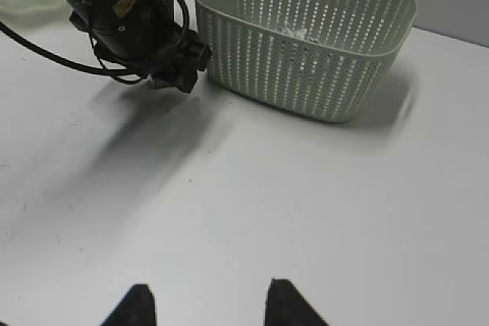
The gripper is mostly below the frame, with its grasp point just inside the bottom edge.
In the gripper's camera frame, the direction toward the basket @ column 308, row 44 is up.
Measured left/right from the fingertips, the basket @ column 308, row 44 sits 90 millimetres right.
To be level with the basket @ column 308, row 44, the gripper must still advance 362 millimetres.
